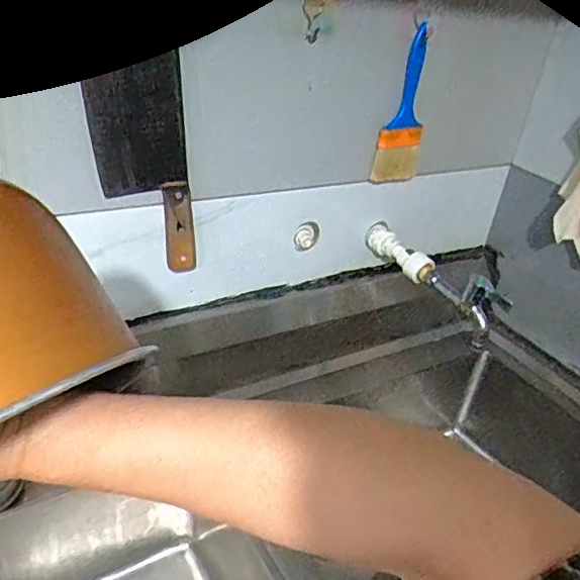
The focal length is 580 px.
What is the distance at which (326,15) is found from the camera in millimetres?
678

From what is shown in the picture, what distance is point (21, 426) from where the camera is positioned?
310 millimetres

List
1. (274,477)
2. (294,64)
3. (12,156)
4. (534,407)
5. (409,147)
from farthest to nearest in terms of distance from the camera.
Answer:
(534,407)
(409,147)
(294,64)
(12,156)
(274,477)

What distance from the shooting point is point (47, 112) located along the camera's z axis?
575 mm

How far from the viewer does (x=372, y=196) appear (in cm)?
84.9

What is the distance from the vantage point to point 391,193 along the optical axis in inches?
34.03

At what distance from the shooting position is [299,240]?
32.89 inches

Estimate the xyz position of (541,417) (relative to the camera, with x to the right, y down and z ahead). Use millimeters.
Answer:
(453, 231, 1045)

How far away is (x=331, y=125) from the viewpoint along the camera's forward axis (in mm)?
767

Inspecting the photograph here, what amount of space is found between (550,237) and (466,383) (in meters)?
0.295

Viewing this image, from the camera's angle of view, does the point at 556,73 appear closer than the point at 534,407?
Yes

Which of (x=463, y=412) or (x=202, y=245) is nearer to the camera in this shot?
(x=202, y=245)

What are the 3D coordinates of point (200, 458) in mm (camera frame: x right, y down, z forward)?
(-45, 85, 293)

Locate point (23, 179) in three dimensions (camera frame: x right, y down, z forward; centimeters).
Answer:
(-27.0, -11.2, 58.7)

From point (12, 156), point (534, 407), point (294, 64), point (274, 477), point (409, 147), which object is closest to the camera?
point (274, 477)

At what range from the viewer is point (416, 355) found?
109.5cm

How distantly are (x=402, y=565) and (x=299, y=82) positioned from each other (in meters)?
0.602

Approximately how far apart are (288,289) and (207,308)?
13.2cm

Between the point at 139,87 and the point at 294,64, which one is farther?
the point at 294,64

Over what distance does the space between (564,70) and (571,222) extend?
22.6 cm

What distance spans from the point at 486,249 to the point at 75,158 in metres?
0.750

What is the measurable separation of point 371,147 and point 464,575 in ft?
2.092

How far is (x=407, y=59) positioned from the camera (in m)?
0.763
